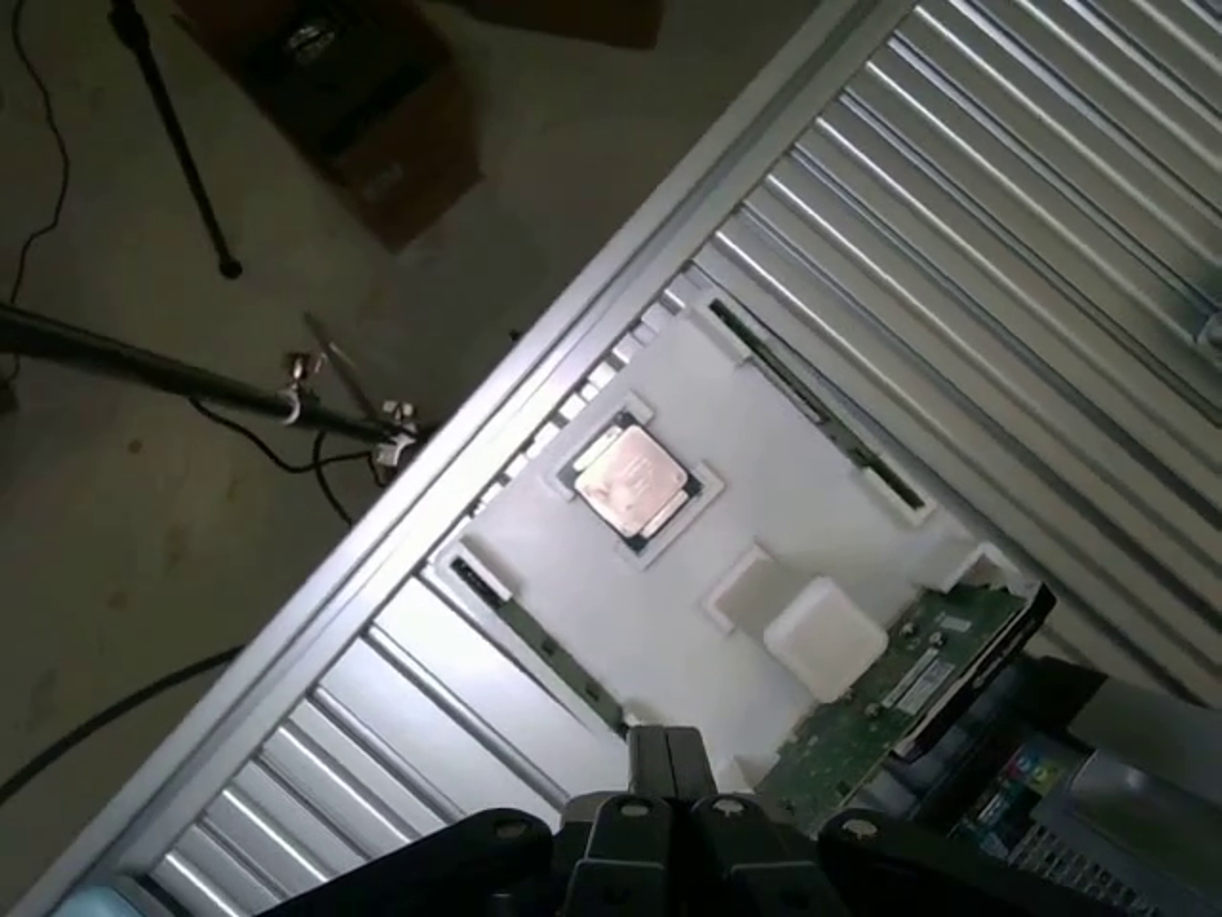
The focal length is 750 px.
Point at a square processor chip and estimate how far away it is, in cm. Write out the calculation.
Location: (625, 476)
Endpoints: (592, 442), (669, 519)
Size in the image = √((669 − 592)² + (519 − 442)²) = 109 px
True size ≈ 5.1 cm
Depth = focal length × true size ÷ size in the image = 750 × 5.1 ÷ 109 = 35.1 cm
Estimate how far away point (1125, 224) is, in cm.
38.1
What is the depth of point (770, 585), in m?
0.350
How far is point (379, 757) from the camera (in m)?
0.365
